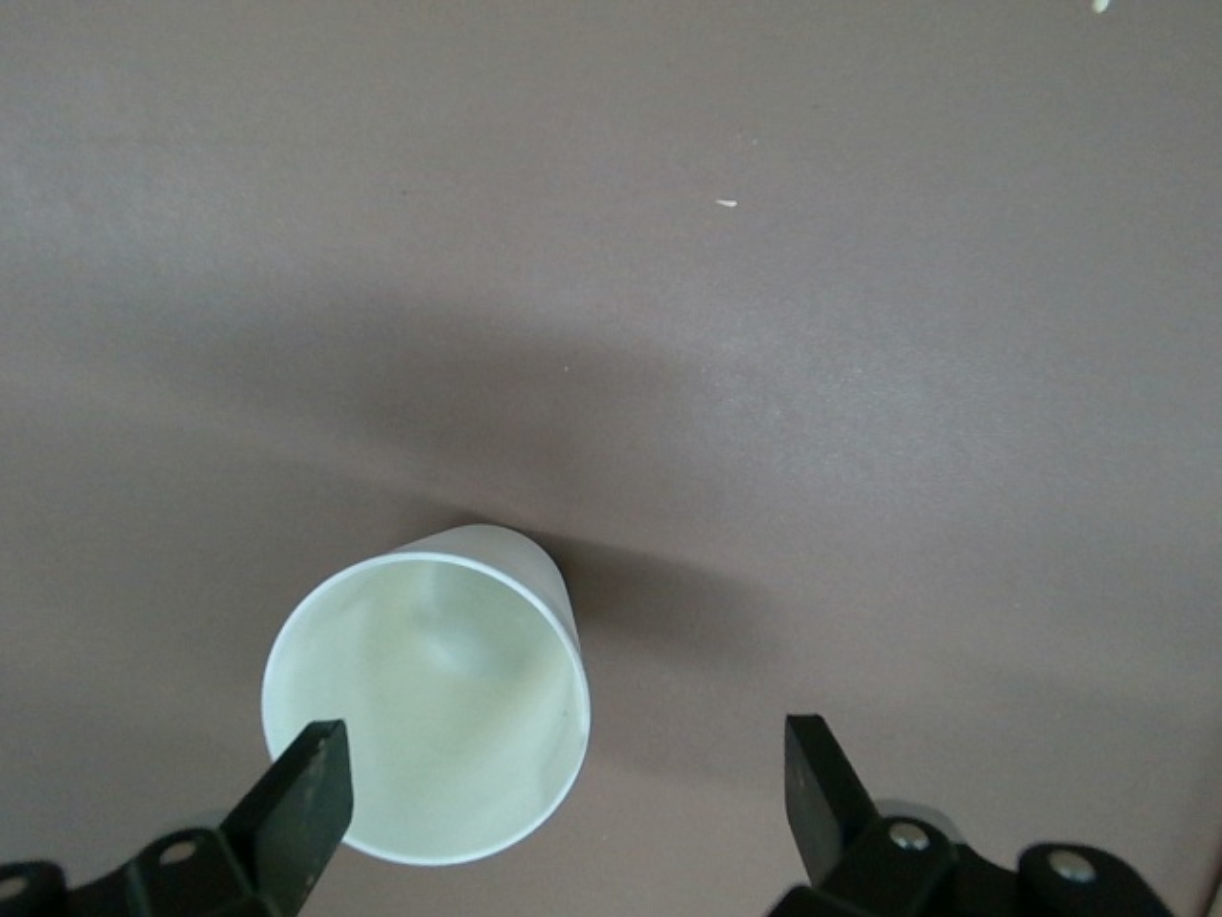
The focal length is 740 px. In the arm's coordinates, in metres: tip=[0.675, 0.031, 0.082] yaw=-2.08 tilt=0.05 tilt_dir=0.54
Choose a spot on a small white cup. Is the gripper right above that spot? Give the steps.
Small white cup: at (440, 644)
Going straight down, the gripper lands at: (567, 728)
Gap right in the image ≈ -0.051 m
Gap up in the image ≈ -0.008 m (measured in the arm's xy plane; from this camera angle, the point appears above the landing spot)
Image right, in the arm's axes = (cos(yaw), sin(yaw)) = (cos(-2.08), sin(-2.08)) = (-0.487, -0.873)
Image up, in the arm's axes = (-sin(yaw), cos(yaw)) = (0.873, -0.487)
Move = gap right × image right + gap up × image up = -0.051 × (-0.487, -0.873) + (-0.008) × (0.873, -0.487) = (0.018, 0.048) m
Goal = tip + move = (0.675, 0.031) + (0.018, 0.048) = (0.693, 0.079) m
Distance to move = √(0.018² + 0.048²) = 0.051 m
Lined up (within 0.02 m)? 0.051 ≥ 0.02, so no
